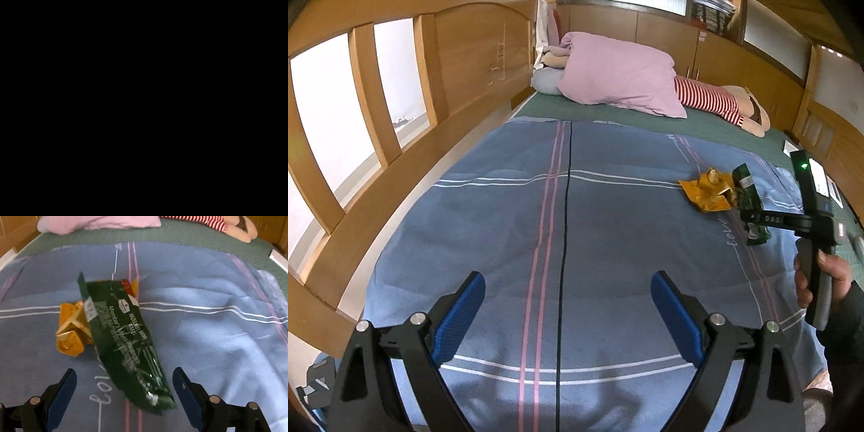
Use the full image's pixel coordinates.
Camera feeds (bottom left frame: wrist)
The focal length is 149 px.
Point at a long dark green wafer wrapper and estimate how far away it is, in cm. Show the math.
Location: (126, 340)
Edges: (96, 352), (149, 332)
Span in the image = sqrt((149 - 96)^2 + (352 - 332)^2) = 57 px
True span ≈ 4.5 cm
Depth = focal length * true span / span in the image = 149 * 4.5 / 57 = 11.8 cm
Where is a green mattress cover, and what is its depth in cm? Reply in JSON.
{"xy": [200, 237], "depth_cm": 43.6}
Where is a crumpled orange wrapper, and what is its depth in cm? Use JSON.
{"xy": [71, 331], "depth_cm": 14.7}
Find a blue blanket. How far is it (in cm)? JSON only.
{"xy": [212, 348], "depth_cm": 18.2}
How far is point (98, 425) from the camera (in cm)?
14.0
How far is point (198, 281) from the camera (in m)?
0.263
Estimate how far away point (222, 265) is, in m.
0.310
